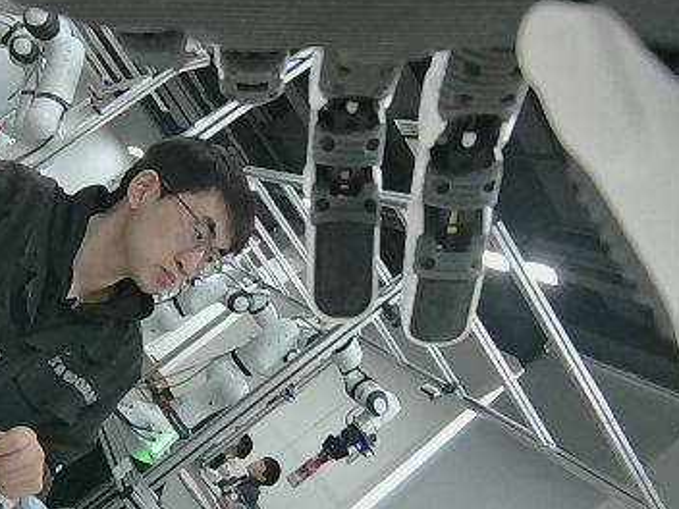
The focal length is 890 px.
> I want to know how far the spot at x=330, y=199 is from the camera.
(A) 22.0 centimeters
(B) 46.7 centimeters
A
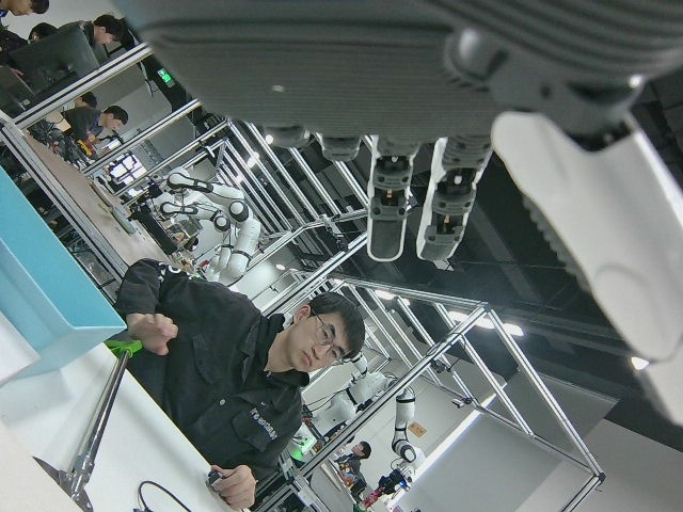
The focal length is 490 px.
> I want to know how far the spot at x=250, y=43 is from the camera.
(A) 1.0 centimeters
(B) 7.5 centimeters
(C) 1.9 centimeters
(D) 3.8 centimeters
B
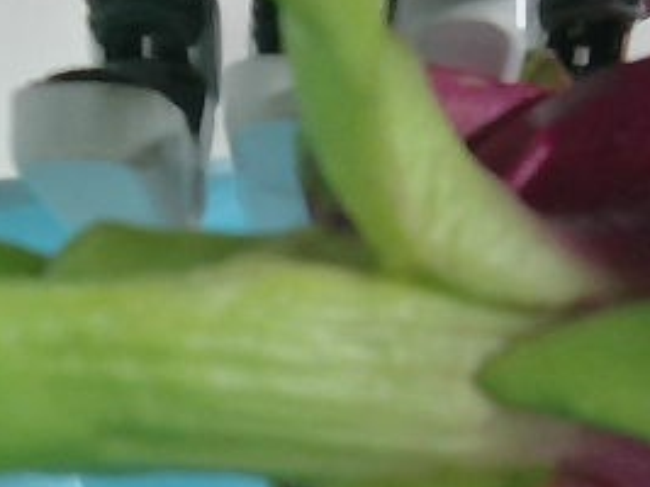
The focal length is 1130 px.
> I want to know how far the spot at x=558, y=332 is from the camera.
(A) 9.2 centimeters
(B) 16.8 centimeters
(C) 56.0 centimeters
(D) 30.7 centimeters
A
